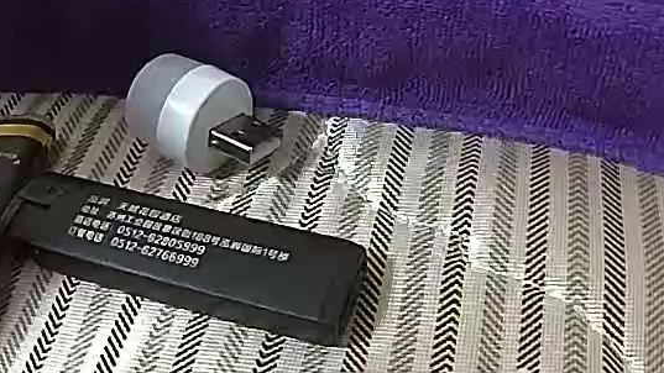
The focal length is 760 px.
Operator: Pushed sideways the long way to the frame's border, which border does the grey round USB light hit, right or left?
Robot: right
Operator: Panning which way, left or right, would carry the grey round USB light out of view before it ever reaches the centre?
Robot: right
